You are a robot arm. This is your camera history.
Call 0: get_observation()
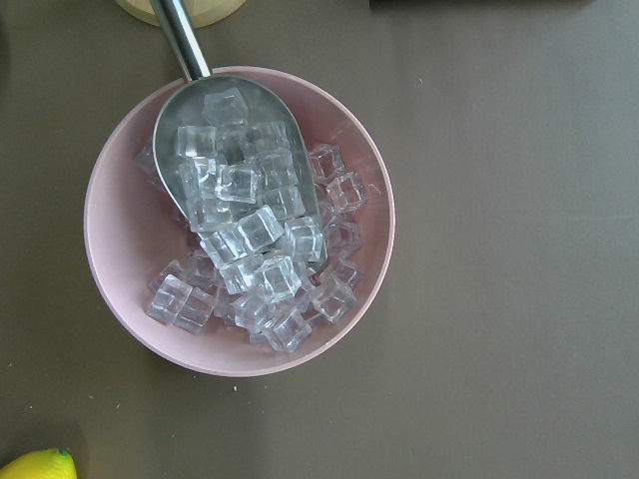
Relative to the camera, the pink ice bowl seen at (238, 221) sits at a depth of 30.6 centimeters.
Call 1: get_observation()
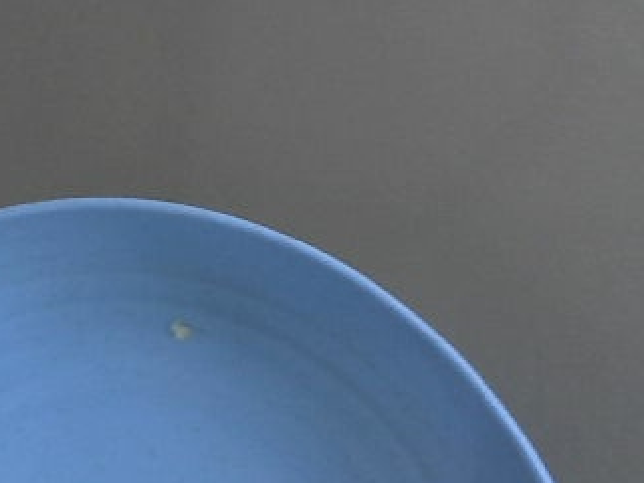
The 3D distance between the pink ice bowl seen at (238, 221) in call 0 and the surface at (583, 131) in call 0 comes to 30.7 centimeters.
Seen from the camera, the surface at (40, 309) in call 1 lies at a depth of 23.0 centimeters.
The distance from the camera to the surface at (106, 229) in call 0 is 31.0 centimeters.
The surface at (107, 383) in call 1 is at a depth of 23.2 centimeters.
